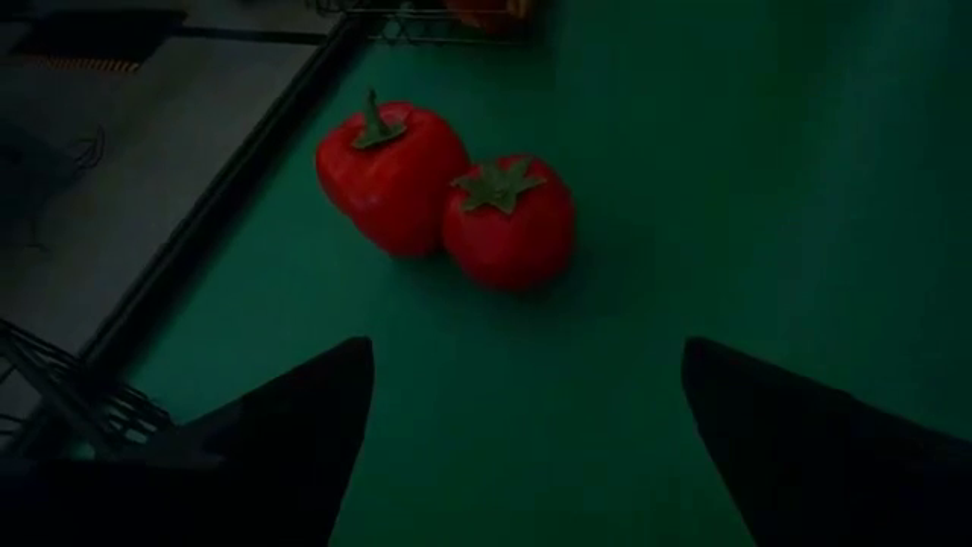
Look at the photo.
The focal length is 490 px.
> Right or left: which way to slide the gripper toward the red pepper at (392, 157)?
left
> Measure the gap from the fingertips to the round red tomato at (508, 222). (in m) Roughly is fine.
0.12 m.
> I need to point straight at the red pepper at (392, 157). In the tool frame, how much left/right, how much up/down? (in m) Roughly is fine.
Shift 0.06 m to the left and 0.03 m up.
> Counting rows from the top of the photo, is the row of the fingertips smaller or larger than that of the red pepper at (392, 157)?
The row number is larger for the fingertips.
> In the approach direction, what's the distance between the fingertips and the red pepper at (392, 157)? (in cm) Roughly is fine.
I'd say 15 cm.
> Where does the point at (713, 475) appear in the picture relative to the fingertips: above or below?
In the picture, the point at (713, 475) is below the fingertips.
